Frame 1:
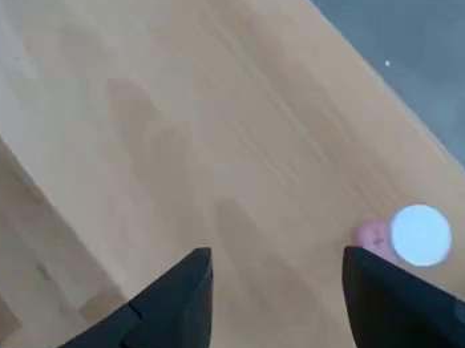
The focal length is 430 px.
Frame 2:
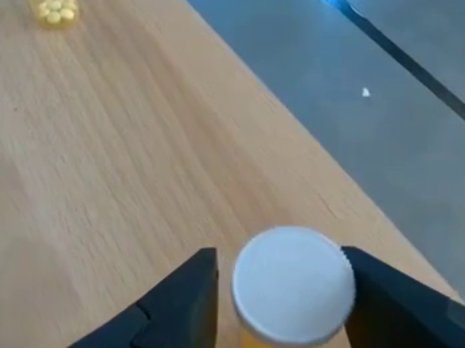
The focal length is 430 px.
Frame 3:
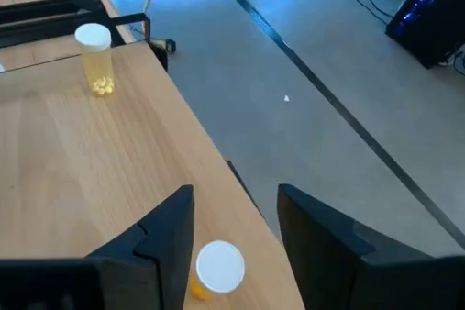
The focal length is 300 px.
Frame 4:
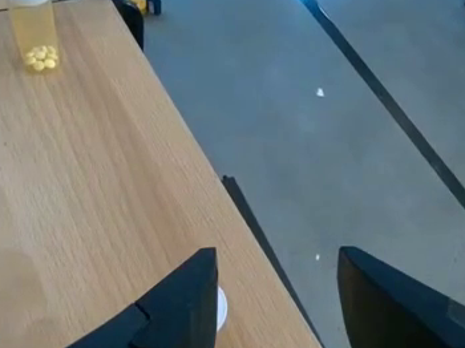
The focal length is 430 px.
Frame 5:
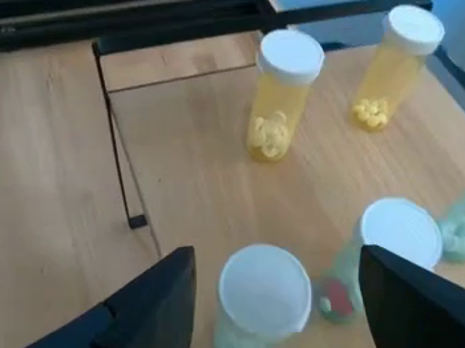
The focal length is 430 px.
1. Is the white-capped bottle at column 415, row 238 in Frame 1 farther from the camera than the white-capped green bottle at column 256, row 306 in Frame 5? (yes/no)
Yes
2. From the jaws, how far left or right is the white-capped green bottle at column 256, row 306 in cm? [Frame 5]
Left by 0.7 centimetres
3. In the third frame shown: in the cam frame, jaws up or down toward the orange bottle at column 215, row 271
Down
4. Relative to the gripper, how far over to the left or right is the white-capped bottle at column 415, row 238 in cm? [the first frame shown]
Right by 6.4 centimetres
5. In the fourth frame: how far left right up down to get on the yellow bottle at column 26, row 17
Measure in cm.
Left by 13.4 centimetres, up by 6.2 centimetres
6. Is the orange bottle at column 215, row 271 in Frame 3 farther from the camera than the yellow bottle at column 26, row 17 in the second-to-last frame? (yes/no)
No
